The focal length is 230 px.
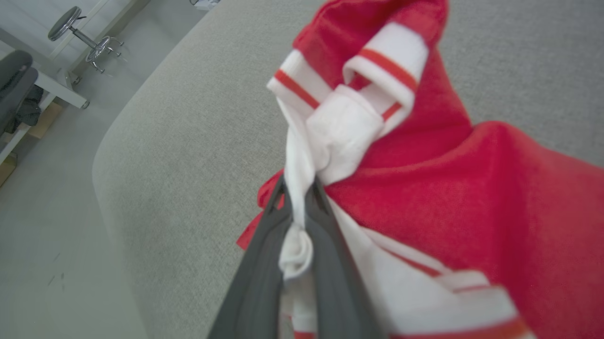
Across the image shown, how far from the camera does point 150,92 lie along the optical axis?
346 millimetres

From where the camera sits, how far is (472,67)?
6.02 inches

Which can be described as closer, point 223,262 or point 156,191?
point 223,262

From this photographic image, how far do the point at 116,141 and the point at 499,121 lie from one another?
0.427m

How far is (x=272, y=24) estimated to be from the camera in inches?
11.18

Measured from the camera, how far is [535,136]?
119 millimetres

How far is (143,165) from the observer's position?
267 millimetres

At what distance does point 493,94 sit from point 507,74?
0.020 m

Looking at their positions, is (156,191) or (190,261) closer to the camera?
(190,261)

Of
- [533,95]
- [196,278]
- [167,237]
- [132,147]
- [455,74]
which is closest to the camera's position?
[533,95]

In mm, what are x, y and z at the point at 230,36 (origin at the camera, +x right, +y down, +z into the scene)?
(-97, -184, 317)

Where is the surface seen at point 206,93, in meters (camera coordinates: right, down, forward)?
(-0.110, -0.087, 0.268)

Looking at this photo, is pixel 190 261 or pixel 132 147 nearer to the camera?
pixel 190 261

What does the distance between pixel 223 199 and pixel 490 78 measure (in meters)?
0.208

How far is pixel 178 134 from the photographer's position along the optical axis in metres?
0.252

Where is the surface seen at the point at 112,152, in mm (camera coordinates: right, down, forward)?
(-268, -22, 320)

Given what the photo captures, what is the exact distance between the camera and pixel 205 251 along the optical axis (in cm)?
18.2

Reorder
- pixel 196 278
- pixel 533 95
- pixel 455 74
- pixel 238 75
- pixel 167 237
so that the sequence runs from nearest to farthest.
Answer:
1. pixel 533 95
2. pixel 455 74
3. pixel 196 278
4. pixel 167 237
5. pixel 238 75

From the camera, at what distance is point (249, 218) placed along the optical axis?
0.171m

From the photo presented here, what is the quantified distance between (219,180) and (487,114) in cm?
19.8

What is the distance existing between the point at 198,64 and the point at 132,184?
0.584ft

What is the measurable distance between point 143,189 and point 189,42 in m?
0.260

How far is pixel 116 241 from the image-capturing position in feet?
0.820
